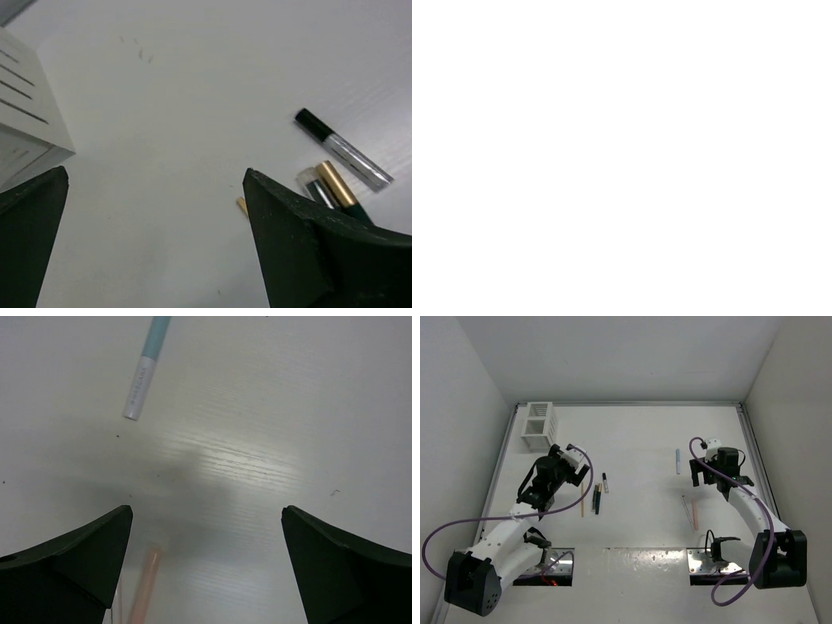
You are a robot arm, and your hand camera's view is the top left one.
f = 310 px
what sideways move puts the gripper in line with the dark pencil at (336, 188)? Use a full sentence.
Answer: I need to move sideways to line up with the dark pencil at (336, 188), and the move is 143 mm right.
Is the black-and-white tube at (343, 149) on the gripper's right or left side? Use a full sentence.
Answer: The black-and-white tube at (343, 149) is positioned to the gripper's right.
